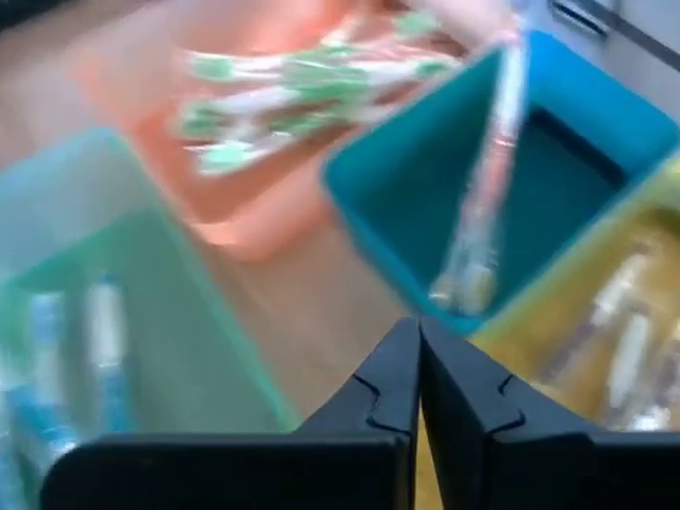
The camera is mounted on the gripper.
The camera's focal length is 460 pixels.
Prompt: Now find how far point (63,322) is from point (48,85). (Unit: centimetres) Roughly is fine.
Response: 22 cm or so.

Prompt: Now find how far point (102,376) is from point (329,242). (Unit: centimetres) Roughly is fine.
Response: 15 cm or so.

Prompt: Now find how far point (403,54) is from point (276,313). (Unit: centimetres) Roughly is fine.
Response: 21 cm or so.

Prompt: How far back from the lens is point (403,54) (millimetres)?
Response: It's 344 mm away.

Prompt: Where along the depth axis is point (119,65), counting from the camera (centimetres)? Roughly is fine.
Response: 33 cm or so.

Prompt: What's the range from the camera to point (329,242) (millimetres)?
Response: That's 307 mm.

